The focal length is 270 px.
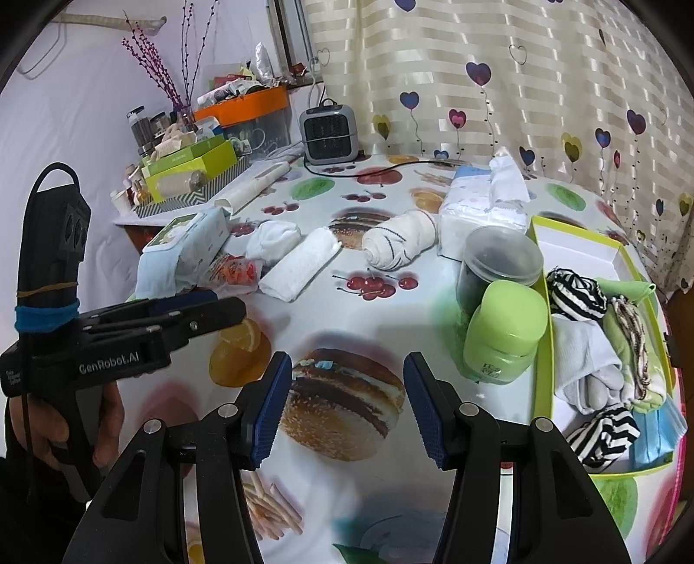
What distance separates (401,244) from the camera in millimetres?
245

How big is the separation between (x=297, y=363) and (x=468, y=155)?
2.065 ft

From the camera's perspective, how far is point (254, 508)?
0.128m

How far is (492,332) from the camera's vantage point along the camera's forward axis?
14.1 centimetres

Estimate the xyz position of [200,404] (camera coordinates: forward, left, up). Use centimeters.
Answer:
(19.0, 12.4, -9.7)

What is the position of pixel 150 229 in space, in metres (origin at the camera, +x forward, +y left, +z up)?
(0.820, 0.759, 0.240)

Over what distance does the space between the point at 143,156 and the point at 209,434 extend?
44.24 inches

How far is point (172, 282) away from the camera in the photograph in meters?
0.258

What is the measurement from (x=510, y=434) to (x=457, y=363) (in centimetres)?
12.8

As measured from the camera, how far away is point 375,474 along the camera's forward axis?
141 mm

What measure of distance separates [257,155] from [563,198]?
78.6 centimetres

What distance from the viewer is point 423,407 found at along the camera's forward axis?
89 millimetres

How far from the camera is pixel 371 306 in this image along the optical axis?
0.793 ft

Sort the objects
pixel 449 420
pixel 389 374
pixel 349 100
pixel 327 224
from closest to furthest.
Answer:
pixel 449 420, pixel 389 374, pixel 327 224, pixel 349 100

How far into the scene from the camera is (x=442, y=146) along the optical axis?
1.821ft

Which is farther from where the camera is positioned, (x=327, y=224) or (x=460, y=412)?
(x=327, y=224)

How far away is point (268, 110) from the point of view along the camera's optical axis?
24.37 inches

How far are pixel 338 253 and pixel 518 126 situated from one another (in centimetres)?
56.7

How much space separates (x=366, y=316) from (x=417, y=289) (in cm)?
5.7

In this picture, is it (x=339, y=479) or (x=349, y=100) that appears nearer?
(x=339, y=479)

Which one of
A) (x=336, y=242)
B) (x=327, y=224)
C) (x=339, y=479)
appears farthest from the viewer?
(x=327, y=224)

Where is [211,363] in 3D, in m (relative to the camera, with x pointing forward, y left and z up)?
(0.221, 0.124, -0.067)

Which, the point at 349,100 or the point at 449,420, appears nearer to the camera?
the point at 449,420
